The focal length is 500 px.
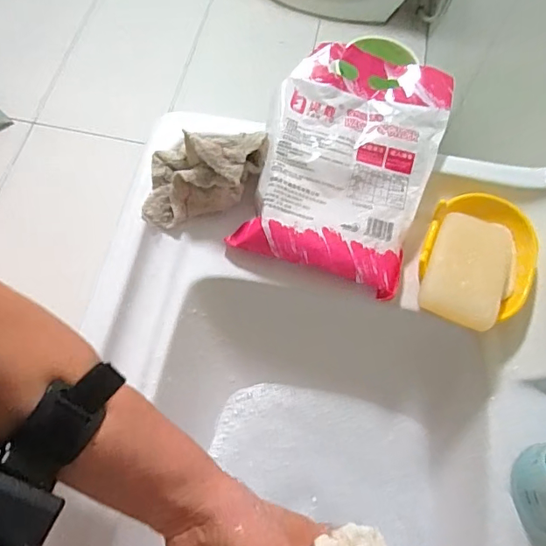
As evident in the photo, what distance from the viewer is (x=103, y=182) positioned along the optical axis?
5.846ft

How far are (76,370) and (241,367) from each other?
252 millimetres

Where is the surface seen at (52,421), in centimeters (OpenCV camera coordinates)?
(-12.4, 8.3, 28.1)

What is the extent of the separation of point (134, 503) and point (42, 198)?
169.8 cm

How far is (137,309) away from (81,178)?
4.840 feet

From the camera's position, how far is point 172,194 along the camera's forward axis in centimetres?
47.9

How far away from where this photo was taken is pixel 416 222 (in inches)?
19.09

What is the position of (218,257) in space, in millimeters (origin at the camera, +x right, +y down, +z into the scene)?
(-54, -15, 490)

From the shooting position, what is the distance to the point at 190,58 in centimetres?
211.8

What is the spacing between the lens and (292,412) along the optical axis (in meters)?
0.519

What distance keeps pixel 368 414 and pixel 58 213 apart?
161.8 cm

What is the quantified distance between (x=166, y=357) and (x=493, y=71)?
134.4 centimetres

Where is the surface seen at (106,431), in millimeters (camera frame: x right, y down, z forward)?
(-97, 93, 292)

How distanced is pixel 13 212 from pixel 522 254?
1758mm

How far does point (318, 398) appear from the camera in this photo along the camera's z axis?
525 mm

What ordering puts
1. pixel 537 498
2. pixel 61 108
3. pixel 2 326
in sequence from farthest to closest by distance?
1. pixel 61 108
2. pixel 537 498
3. pixel 2 326

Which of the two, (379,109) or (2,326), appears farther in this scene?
(379,109)

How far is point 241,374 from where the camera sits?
1.731 feet

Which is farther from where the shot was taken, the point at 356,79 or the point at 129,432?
the point at 356,79

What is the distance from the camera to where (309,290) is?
0.488 metres

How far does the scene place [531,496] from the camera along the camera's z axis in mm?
371

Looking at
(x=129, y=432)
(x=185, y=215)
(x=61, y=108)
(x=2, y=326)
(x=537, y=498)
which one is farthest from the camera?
(x=61, y=108)
